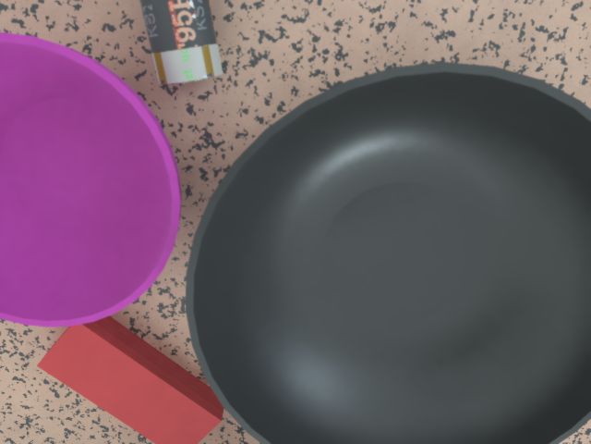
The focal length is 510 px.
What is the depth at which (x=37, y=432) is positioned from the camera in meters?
0.287

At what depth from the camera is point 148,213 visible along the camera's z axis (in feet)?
0.752

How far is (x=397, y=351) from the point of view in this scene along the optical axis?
0.855 feet

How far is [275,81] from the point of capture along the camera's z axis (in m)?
0.221

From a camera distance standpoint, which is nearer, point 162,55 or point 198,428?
point 162,55

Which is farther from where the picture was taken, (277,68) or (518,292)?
(518,292)

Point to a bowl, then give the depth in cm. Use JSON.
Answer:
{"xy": [404, 265], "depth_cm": 24.7}

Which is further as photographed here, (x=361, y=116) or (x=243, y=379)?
(x=243, y=379)

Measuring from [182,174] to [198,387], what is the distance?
113 millimetres

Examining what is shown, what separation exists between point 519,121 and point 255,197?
10.8 cm

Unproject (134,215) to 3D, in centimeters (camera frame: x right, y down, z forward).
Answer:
(-7.3, -0.3, 23.4)

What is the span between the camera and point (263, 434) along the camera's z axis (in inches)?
8.67

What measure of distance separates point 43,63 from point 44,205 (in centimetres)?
6.8

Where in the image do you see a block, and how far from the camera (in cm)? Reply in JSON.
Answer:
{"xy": [133, 382], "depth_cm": 25.5}

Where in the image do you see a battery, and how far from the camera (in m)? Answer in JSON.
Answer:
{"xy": [182, 40], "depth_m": 0.191}

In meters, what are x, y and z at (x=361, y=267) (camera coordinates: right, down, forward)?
(0.032, 0.022, 0.247)

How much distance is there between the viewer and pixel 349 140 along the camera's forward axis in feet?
0.709

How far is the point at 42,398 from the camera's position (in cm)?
27.9

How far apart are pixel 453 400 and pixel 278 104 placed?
0.538 ft

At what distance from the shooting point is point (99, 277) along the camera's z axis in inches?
9.01
